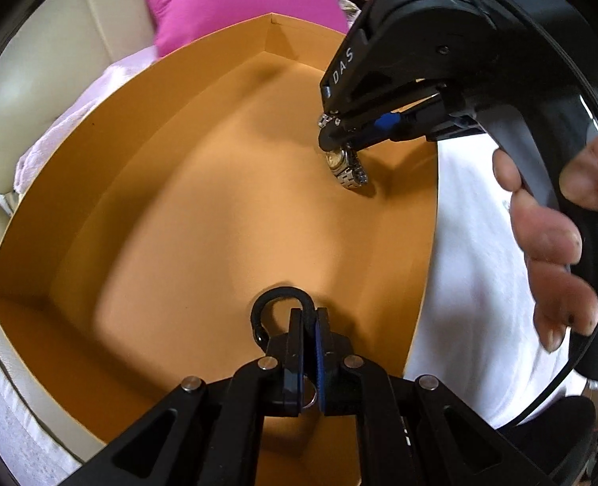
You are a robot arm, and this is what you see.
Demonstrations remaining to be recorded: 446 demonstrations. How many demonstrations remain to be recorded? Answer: 446 demonstrations
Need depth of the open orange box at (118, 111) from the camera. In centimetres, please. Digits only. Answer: 11
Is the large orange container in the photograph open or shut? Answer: The orange container is open.
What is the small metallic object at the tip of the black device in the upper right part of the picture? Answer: A metal wristwatch
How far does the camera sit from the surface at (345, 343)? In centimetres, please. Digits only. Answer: 9
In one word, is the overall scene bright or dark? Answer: Bright
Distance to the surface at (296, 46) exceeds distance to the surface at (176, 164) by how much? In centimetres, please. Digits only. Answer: 7
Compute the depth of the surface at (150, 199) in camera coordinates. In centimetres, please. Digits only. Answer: 14
